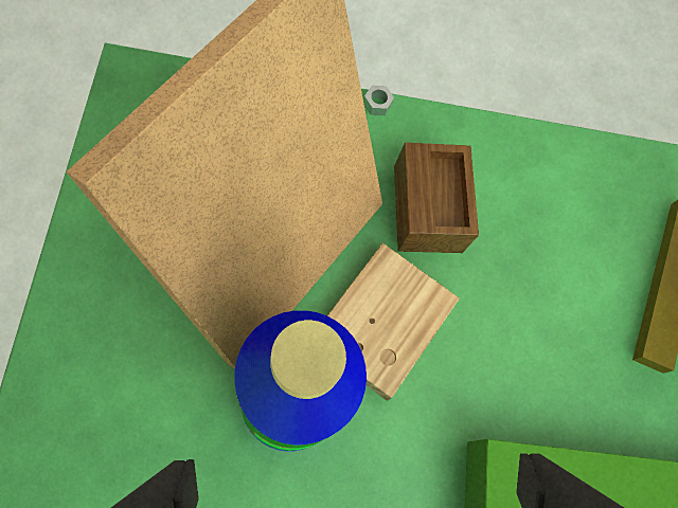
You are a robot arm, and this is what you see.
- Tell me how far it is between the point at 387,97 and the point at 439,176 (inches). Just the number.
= 3.2
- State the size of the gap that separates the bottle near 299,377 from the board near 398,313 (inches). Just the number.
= 0.2
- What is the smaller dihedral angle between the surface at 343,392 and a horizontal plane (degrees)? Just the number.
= 60
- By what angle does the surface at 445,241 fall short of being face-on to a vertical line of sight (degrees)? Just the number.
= 90
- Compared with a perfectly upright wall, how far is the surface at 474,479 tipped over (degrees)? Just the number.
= 0
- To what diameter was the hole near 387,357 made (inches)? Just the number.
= 0.4
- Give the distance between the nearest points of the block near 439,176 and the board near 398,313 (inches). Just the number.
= 0.3
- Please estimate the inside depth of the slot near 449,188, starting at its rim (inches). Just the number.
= 0.4
